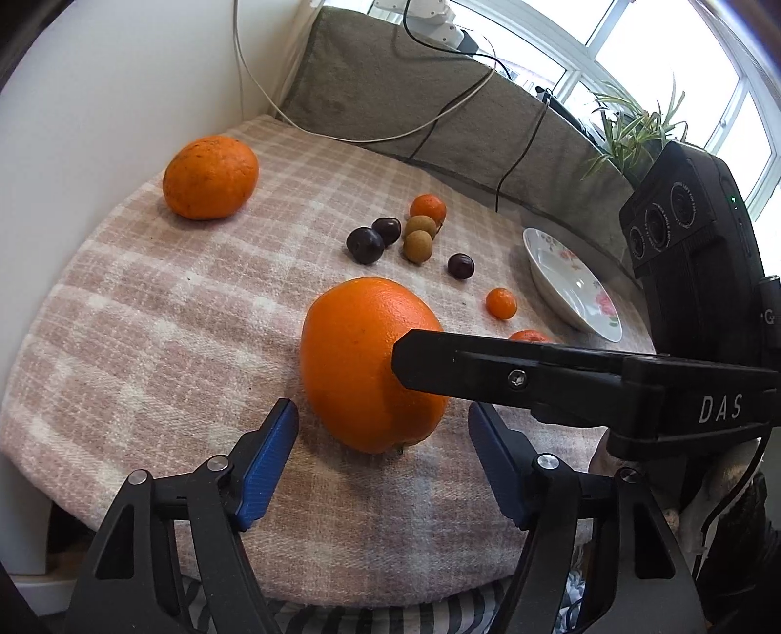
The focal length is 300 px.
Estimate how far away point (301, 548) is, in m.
0.094
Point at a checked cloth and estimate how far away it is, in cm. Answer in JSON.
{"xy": [171, 317], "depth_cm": 12.6}
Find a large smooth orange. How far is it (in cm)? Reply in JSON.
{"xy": [352, 361], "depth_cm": 10.0}
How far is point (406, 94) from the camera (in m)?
0.323
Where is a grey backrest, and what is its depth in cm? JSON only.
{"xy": [391, 88], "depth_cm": 31.7}
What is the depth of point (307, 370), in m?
0.110
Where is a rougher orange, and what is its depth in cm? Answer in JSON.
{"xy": [211, 177], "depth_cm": 14.8}
